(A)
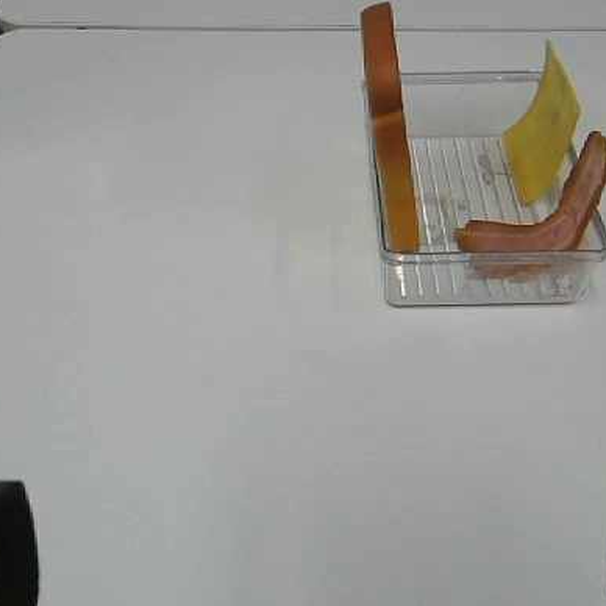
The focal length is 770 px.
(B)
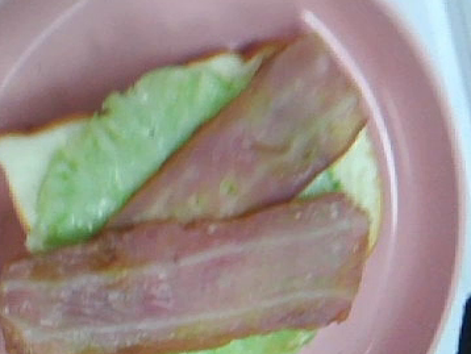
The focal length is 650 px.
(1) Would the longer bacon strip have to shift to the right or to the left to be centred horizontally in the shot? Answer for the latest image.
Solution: Right
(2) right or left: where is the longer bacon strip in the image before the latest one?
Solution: Right
